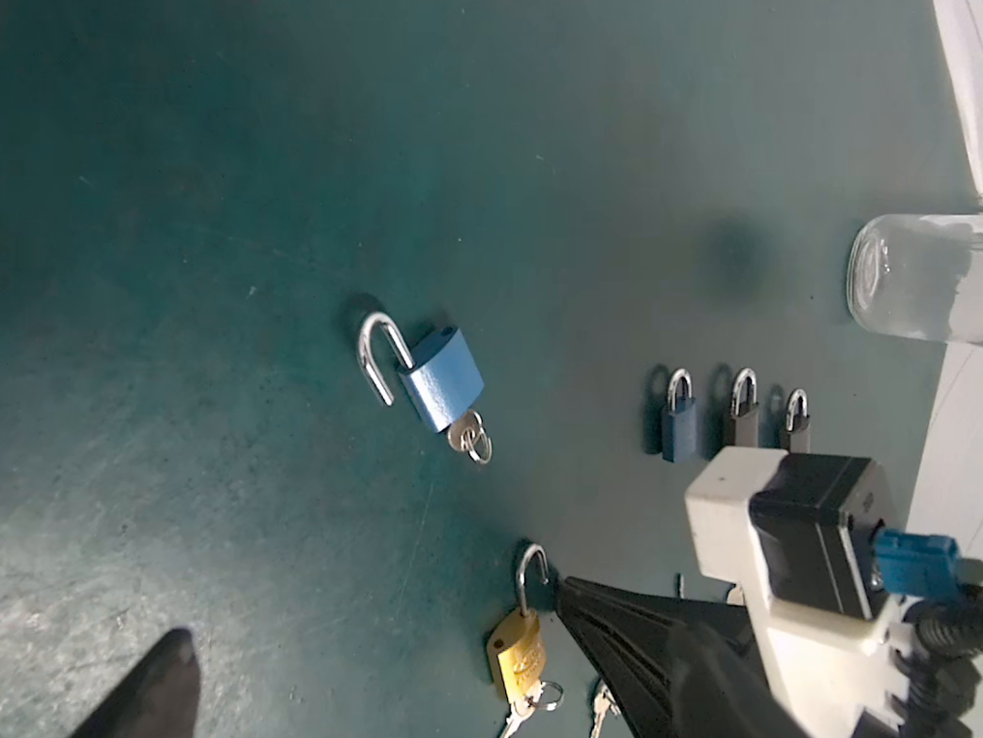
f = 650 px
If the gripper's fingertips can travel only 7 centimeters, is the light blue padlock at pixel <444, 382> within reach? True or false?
false
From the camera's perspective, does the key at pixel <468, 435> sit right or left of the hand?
right
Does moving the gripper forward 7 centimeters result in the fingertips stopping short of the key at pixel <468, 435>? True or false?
true
